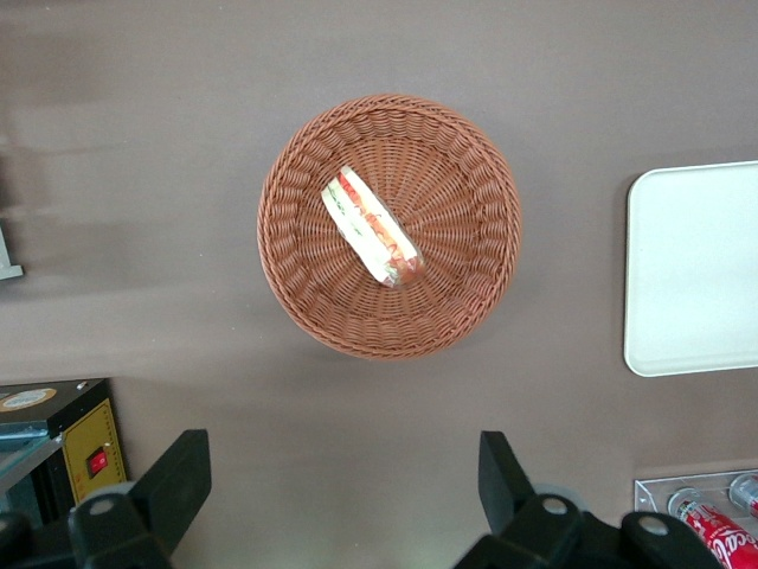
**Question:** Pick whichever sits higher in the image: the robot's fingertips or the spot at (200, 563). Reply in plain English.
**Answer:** The robot's fingertips are higher in the image.

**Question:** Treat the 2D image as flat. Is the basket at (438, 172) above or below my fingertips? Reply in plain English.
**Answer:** The basket at (438, 172) appears above the fingertips in the 2D image.

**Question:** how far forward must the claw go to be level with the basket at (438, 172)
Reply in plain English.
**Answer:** The gripper's remaining advance to be level with the basket at (438, 172) is 39.9 centimetres.

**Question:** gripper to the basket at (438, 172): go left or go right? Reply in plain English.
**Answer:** To center on the basket at (438, 172), the arm must translate right.

